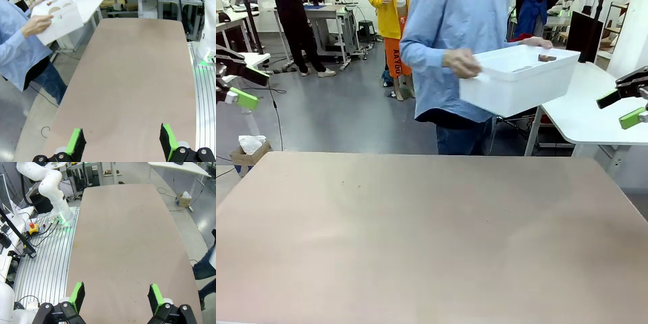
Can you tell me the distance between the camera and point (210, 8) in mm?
547

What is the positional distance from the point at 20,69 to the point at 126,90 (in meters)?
0.57

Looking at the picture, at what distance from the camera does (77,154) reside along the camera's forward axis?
0.10 metres

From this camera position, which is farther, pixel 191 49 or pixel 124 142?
pixel 191 49

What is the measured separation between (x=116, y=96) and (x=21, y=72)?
0.53 m

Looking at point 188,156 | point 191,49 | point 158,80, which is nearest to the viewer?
point 188,156

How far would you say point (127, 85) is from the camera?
62.9 centimetres

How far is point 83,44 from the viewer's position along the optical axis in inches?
95.88

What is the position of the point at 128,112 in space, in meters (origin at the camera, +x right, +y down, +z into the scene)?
(0.083, 0.126, 0.550)

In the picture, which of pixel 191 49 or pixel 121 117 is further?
pixel 191 49

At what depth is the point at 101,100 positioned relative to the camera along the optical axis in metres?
0.61

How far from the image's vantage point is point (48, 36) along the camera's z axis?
55.2cm

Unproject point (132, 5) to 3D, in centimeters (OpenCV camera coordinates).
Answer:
(49.1, -156.2, 257.8)

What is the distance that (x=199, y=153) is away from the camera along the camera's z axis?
74 millimetres

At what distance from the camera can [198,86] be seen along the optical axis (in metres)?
0.70

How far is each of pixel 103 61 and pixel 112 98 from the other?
9.22 inches

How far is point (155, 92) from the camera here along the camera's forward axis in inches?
22.76

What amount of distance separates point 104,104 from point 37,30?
0.42 m

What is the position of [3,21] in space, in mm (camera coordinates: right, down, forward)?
(-516, -304, 516)

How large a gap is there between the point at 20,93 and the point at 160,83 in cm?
227.1

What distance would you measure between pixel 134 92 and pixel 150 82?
0.09 m

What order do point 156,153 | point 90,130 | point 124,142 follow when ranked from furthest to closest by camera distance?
point 90,130 > point 124,142 > point 156,153
